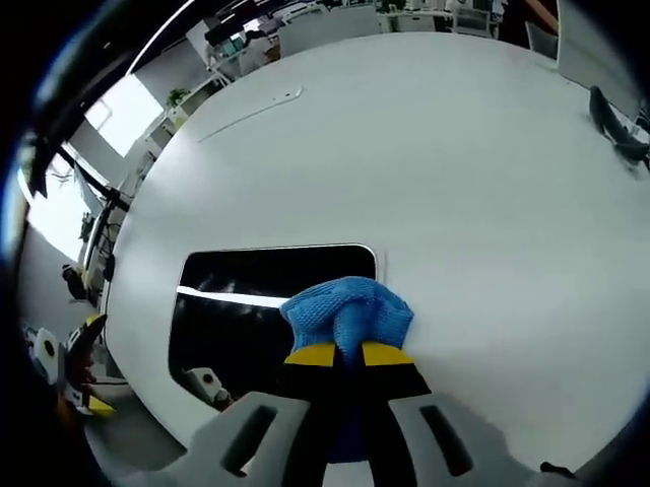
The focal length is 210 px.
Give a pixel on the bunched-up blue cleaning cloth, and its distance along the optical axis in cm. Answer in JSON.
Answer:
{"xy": [347, 310], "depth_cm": 10.3}

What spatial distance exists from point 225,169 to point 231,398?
30.3 cm

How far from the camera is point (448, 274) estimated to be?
0.14 meters

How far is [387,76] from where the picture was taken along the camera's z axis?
0.29m

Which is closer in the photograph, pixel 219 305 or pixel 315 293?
pixel 315 293

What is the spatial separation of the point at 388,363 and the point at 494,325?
0.09 m

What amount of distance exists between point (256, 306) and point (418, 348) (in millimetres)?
128

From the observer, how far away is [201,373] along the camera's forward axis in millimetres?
151

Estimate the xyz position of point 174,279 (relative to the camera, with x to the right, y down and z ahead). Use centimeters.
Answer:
(-21.6, 4.4, 22.2)

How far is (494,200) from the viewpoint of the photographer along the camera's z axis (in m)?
0.14

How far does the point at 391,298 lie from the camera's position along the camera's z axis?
113 millimetres

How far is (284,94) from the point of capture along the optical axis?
0.36 m

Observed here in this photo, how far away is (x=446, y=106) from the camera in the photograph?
21.1cm

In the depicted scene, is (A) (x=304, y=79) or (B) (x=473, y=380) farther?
(A) (x=304, y=79)

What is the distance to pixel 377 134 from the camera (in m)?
0.21

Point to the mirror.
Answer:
(260, 304)

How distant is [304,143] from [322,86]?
19.4 centimetres

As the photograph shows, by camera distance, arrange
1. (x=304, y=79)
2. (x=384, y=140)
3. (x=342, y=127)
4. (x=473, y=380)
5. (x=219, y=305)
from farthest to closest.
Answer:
(x=304, y=79), (x=342, y=127), (x=384, y=140), (x=219, y=305), (x=473, y=380)

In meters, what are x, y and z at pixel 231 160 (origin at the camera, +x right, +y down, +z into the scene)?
(-0.168, -0.137, 0.292)
